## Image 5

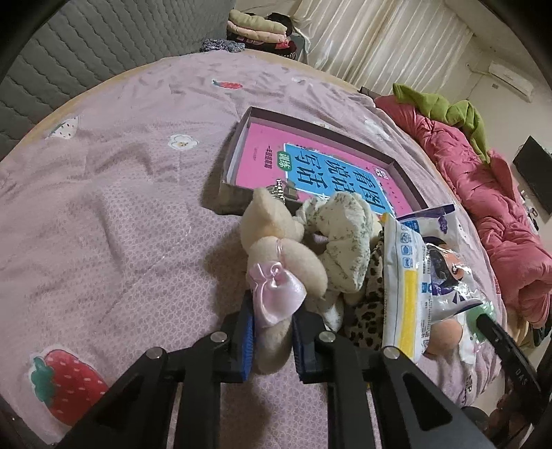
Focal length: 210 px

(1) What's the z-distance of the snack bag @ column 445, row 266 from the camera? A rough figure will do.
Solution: The depth is 6 inches.
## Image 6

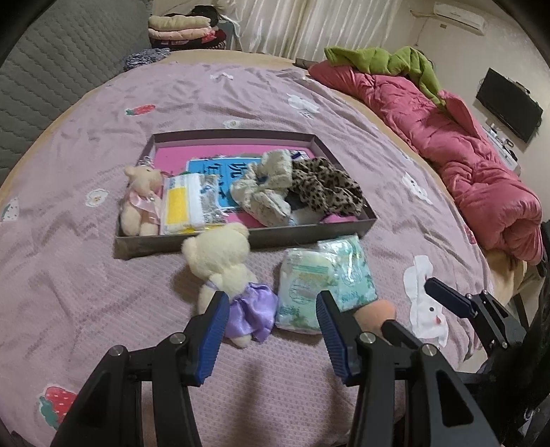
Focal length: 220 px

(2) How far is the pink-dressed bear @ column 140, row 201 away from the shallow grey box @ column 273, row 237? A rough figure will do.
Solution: About 6 inches, straight-line.
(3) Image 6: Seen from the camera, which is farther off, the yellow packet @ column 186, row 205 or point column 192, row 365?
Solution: The yellow packet @ column 186, row 205 is further away.
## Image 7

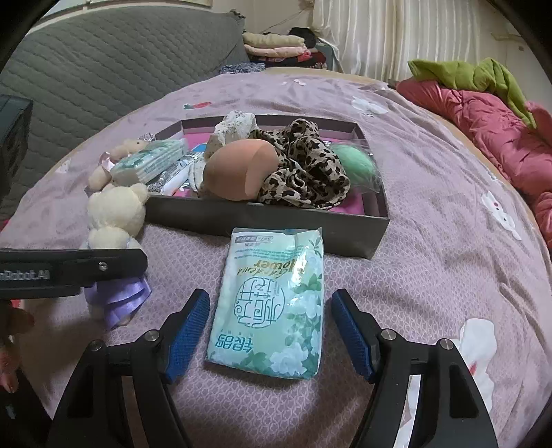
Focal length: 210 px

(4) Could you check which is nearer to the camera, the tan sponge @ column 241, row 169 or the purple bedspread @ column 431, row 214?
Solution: The tan sponge is closest.
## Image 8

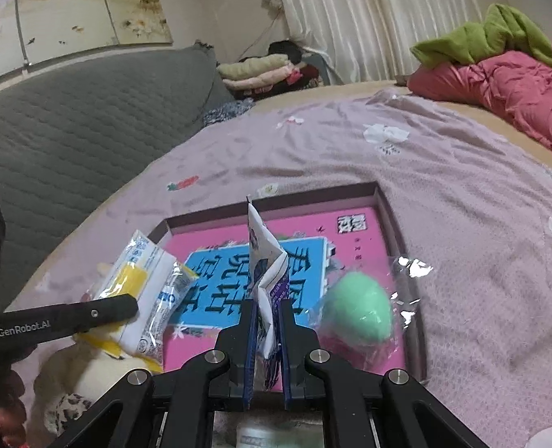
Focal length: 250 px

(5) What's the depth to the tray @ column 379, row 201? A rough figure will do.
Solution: Its depth is about 10 inches.
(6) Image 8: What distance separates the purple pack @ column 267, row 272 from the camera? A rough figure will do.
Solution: 5 inches.
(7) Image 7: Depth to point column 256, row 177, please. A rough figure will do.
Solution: 5 inches or so.
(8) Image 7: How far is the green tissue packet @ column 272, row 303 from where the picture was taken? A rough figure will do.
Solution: It's roughly 4 inches from the lens.
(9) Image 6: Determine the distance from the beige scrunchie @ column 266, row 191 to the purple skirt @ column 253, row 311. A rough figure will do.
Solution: The distance is about 5 inches.
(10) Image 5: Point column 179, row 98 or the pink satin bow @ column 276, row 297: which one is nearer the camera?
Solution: The pink satin bow @ column 276, row 297 is closer.
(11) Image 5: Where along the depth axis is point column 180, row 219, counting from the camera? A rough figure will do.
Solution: Roughly 6 inches.
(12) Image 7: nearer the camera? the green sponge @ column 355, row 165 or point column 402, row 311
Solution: Point column 402, row 311, I think.
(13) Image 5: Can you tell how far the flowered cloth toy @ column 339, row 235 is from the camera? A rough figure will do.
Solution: The depth is 5 inches.
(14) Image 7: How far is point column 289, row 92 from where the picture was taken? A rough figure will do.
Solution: The camera is 19 inches from point column 289, row 92.
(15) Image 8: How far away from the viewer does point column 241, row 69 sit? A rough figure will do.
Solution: I'd estimate 62 inches.
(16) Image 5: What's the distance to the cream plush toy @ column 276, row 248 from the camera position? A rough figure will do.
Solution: It's about 4 inches away.
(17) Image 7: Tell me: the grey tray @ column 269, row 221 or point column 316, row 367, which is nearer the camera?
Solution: Point column 316, row 367, it seems.
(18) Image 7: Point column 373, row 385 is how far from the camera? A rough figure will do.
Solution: Its depth is about 3 inches.
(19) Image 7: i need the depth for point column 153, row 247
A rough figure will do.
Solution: I'd estimate 6 inches.
